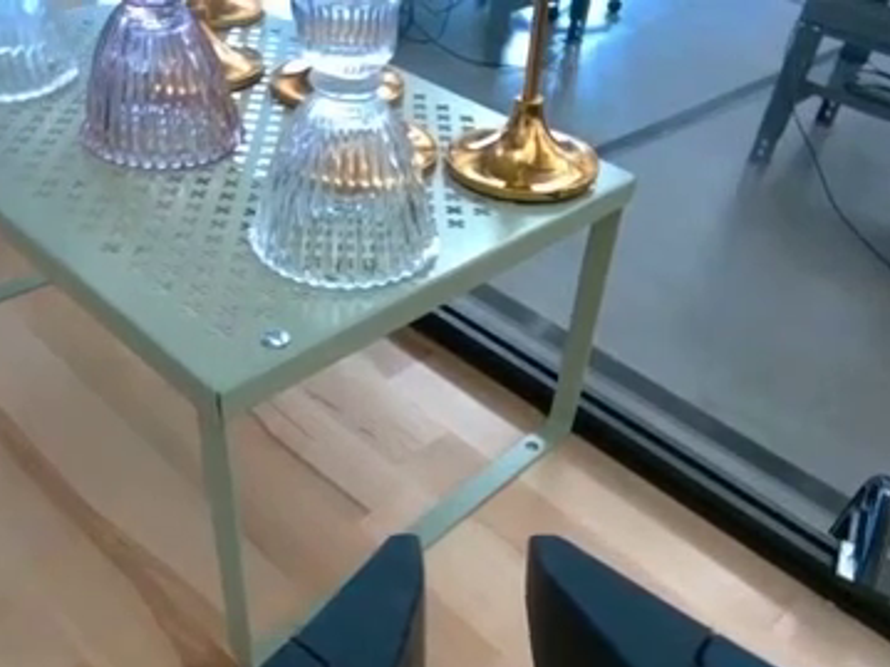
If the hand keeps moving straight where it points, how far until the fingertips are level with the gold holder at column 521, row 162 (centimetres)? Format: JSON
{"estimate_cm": 25.6}
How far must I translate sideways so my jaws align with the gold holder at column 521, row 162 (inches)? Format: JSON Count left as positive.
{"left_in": -1.3}
